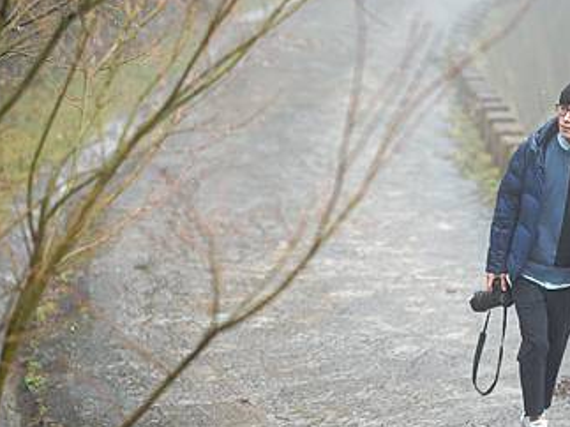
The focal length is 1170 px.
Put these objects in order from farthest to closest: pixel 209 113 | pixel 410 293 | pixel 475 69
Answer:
pixel 475 69 → pixel 209 113 → pixel 410 293

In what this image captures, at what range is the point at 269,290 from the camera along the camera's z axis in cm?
910

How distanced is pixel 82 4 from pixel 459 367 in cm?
457

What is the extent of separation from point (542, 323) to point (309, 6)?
2250cm

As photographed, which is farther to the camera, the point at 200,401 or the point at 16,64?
the point at 16,64

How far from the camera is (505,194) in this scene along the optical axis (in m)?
5.56

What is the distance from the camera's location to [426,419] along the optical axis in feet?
20.4

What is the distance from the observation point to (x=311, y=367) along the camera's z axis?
7.18 m

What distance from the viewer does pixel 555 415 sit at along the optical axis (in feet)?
20.2

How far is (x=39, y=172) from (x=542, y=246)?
746cm

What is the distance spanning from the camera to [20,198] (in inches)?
435

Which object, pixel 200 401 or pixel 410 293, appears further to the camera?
pixel 410 293

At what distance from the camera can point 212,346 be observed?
7608mm

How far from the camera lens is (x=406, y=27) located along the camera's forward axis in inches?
1005

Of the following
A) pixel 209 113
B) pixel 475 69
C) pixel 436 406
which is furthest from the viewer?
pixel 475 69

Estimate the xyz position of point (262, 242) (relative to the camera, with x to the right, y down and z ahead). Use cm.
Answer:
(-19, 25, 1008)

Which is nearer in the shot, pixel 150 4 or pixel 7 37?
pixel 7 37

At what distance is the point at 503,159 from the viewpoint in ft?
40.6

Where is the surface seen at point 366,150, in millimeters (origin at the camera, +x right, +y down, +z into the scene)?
(994, -766, 14309)

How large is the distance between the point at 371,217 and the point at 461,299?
253 centimetres

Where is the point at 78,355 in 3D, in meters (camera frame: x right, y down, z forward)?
(-1.29, 0.89, 7.46)

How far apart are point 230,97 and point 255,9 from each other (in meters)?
6.53

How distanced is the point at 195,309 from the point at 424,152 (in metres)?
6.35
